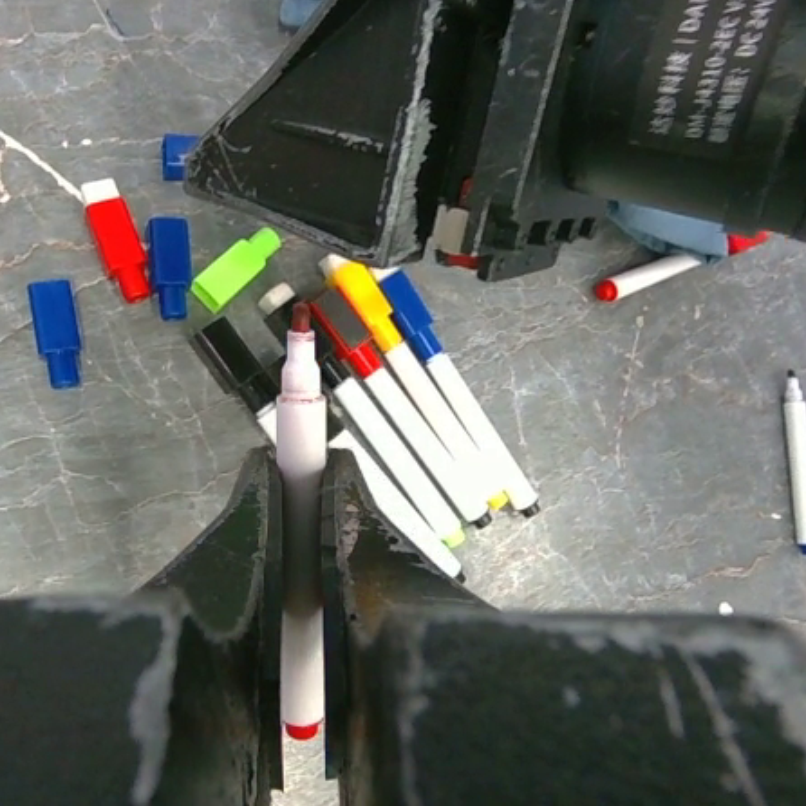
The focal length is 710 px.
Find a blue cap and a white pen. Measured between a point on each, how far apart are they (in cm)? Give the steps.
Blue cap: at (168, 232), depth ~ 23.5 cm
White pen: at (799, 440), depth ~ 32.6 cm
Difference across the image ~ 28.6 cm
Depth difference = 32.6 - 23.5 = 9.1 cm
Straight-line distance = sqrt(difference across the image**2 + depth difference**2) = sqrt(28.6**2 + 9.1**2) = 30.0 cm
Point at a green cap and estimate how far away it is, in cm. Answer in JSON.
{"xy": [224, 277], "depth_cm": 23.8}
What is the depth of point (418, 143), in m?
0.141
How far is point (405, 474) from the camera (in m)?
0.252
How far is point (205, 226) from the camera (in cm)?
25.2
